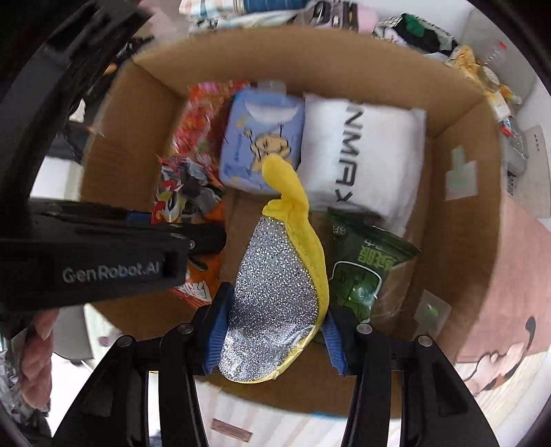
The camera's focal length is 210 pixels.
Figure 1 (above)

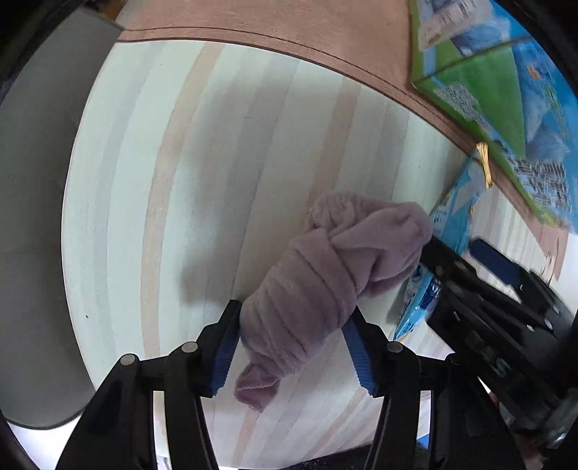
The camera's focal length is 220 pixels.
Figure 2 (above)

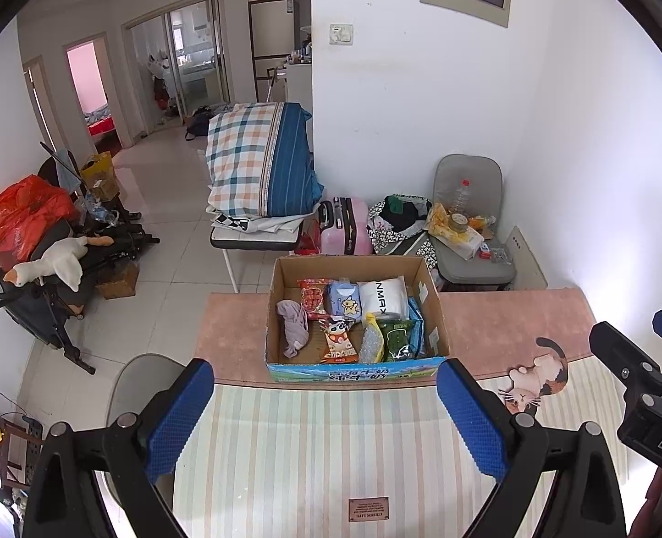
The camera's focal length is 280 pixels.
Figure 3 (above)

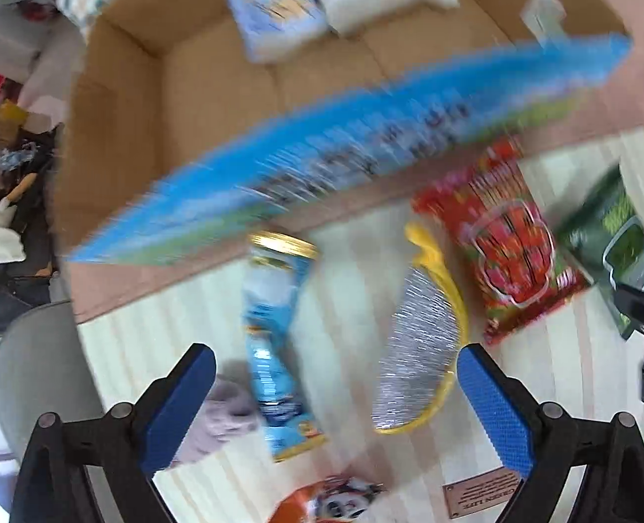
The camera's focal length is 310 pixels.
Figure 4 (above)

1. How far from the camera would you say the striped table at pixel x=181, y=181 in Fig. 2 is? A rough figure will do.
about 11 cm
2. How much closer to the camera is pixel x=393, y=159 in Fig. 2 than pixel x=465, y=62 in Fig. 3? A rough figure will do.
70 cm
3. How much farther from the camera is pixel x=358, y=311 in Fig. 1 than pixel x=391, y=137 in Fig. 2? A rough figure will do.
3 cm
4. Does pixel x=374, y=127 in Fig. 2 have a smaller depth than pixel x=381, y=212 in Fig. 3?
yes
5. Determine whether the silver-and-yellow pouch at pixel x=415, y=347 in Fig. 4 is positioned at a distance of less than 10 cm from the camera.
no
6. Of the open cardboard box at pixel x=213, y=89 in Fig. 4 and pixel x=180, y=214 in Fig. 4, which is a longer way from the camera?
the open cardboard box at pixel x=213, y=89 in Fig. 4
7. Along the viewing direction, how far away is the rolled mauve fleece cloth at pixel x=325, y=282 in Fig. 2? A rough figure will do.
about 9 cm
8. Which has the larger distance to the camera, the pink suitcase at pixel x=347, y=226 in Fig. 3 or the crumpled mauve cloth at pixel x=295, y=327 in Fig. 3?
the pink suitcase
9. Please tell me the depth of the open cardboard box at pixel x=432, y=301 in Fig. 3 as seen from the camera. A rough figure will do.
about 58 cm
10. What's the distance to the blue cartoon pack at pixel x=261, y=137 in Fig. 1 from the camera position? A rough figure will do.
about 18 cm
